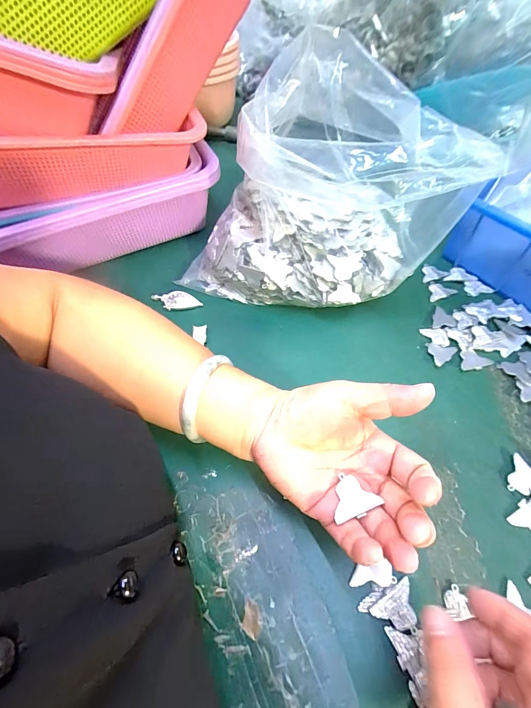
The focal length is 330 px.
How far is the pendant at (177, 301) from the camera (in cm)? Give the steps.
Opposite edges: (151, 296), (202, 305)
Physical size ≈ 6.2 cm
Apparent size = √((202 - 151)² + (305 - 296)²) = 52 px
Distance = focal length × physical size / apparent size = 330 × 6.2 / 52 = 39.3 cm
